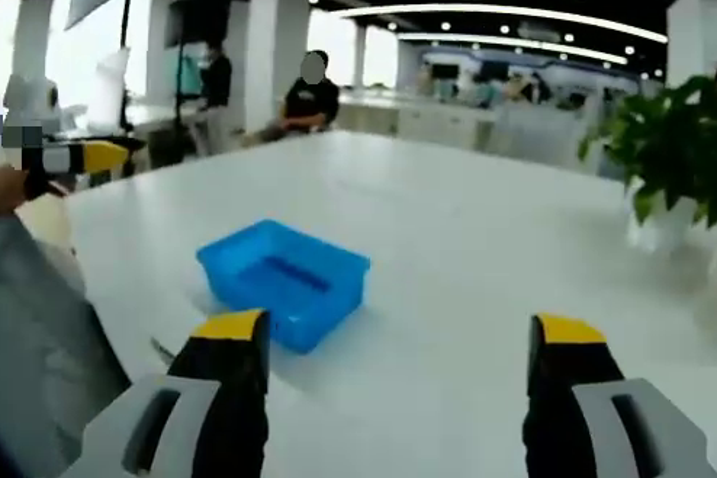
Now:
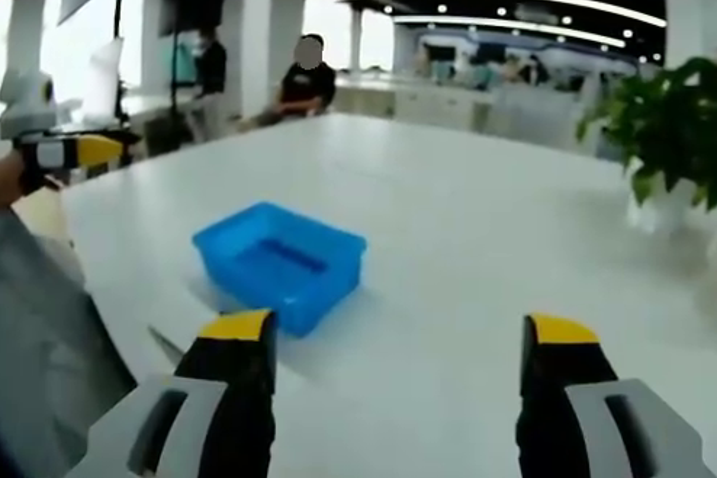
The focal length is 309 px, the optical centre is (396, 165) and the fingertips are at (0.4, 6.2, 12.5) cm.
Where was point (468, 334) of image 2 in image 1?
[469, 350]
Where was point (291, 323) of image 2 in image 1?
[293, 339]
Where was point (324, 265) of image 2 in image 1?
[328, 284]
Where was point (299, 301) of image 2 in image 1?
[303, 319]
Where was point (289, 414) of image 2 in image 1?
[288, 427]
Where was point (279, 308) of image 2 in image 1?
[280, 322]
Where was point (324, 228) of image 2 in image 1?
[328, 247]
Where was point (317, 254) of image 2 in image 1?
[321, 273]
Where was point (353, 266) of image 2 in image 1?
[356, 285]
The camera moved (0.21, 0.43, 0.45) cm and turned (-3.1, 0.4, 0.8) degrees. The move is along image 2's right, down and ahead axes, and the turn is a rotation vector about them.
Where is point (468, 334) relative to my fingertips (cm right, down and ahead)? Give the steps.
In image 1: (469, 350)
Lens distortion: too large to triangulate
Depth ≈ 25.8 cm
Right of the camera ≈ 6.9 cm
Down from the camera ≈ 16.2 cm
From the fingertips = (right, down, depth) − fingertips = (6.9, 16.2, 25.8) − (0.4, 6.2, 12.5) = (6.5, 10.0, 13.3) cm
Would the fingertips close on that exact spot? no
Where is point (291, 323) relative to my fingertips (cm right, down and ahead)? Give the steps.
In image 1: (293, 339)
Lens distortion: too large to triangulate
Depth ≈ 23.4 cm
Right of the camera ≈ -9.2 cm
Down from the camera ≈ 13.8 cm
From the fingertips = (right, down, depth) − fingertips = (-9.2, 13.8, 23.4) − (0.4, 6.2, 12.5) = (-9.6, 7.6, 10.9) cm
Would the fingertips close on that exact spot? no
